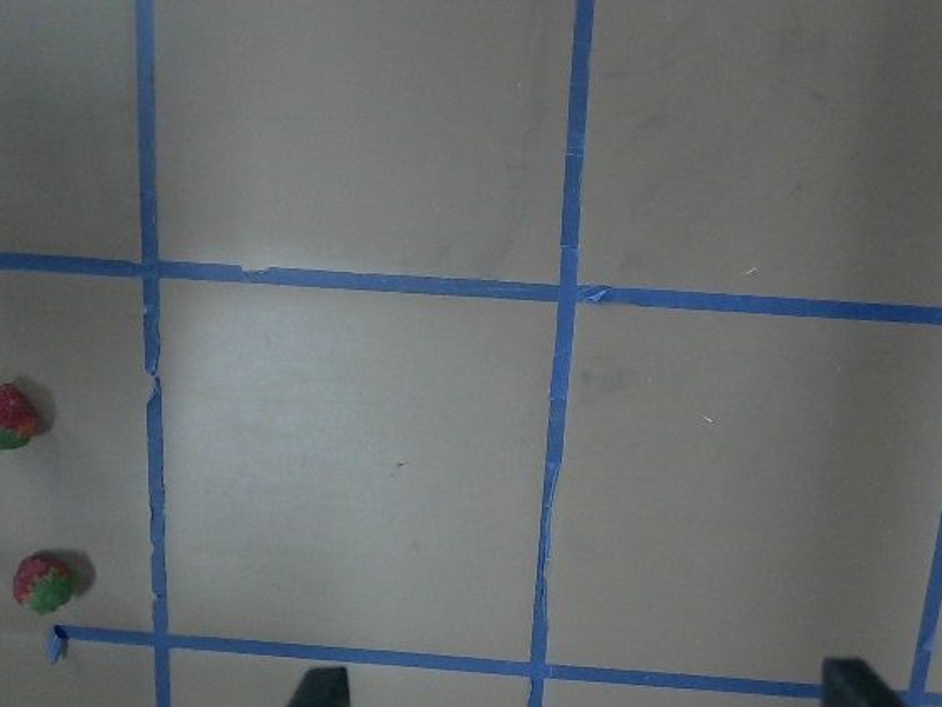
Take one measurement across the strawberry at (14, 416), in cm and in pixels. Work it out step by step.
Actual span: about 3.6 cm
Edge pixels: (14, 387), (14, 447)
Span in the image = 447 - 387 = 60 px
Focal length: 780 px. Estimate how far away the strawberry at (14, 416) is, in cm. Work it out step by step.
Distance = focal length * actual span / span in the image = 780 * 3.6 / 60 = 46.8 cm
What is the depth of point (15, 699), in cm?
51.6
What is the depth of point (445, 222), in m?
0.439
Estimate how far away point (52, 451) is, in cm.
47.8
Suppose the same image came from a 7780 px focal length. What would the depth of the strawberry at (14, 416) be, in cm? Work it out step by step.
Distance = focal length * actual span / span in the image = 7780 * 3.6 / 60 = 466.8 cm
